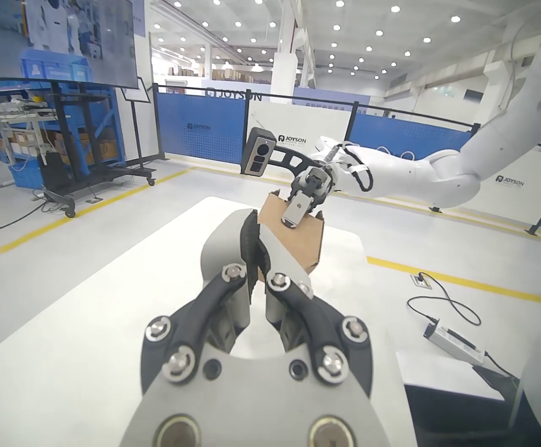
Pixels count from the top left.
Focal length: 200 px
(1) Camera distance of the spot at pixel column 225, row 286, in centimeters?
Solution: 8.2 cm
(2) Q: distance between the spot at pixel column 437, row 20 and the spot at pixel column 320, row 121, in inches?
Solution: 150.3 in
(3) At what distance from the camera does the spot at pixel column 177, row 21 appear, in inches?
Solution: 140.8 in
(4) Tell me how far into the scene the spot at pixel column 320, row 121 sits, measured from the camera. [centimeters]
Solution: 266.6 cm
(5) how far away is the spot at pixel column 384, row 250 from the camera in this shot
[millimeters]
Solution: 1793 mm
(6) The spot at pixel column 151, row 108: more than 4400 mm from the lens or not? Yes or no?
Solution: no
